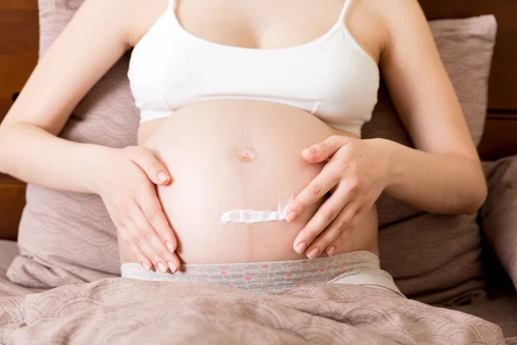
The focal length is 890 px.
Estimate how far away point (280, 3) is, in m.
1.387
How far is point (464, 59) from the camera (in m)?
1.537
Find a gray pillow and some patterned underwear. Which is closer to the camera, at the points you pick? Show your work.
Gray pillow: at (420, 233), depth ≈ 145.5 cm
Patterned underwear: at (278, 273), depth ≈ 120.0 cm
Comparison: 120.0 < 145.5
Closer to the camera: patterned underwear
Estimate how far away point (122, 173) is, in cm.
124.6
